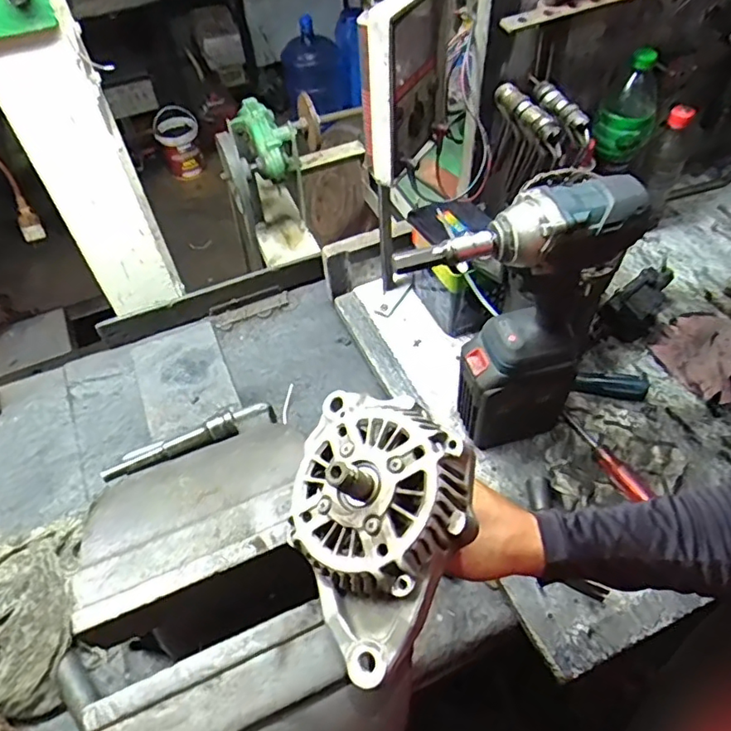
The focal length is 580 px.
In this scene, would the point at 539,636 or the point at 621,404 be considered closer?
the point at 539,636

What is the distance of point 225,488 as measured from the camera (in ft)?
1.46

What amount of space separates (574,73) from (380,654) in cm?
77.9

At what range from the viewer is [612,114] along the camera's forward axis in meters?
0.81

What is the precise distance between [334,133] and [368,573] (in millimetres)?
1472

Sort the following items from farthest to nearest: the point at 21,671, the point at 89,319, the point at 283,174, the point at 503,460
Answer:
the point at 89,319 > the point at 283,174 > the point at 503,460 > the point at 21,671

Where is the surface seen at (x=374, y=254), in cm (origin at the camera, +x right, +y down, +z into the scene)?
(1.3, -16.8, 87.4)

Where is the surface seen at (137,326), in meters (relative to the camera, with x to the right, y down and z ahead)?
(-0.344, -0.059, 0.875)

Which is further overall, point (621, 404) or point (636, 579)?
point (621, 404)

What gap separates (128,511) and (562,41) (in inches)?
28.54

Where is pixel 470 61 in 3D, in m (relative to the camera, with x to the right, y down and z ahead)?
(0.128, -0.372, 0.709)

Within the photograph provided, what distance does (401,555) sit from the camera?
0.32 meters

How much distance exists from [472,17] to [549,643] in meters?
0.71

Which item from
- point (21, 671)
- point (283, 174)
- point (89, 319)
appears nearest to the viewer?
point (21, 671)

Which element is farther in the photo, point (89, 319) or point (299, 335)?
point (89, 319)

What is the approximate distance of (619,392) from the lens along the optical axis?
744 mm

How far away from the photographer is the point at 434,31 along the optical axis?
2.035ft

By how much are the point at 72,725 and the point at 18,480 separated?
32.8 centimetres

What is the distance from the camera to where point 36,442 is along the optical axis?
80.2cm

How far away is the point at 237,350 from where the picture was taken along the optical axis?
0.90 metres

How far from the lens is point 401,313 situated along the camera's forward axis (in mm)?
883

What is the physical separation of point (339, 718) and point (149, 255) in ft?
2.63

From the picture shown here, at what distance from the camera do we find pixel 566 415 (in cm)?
72.7
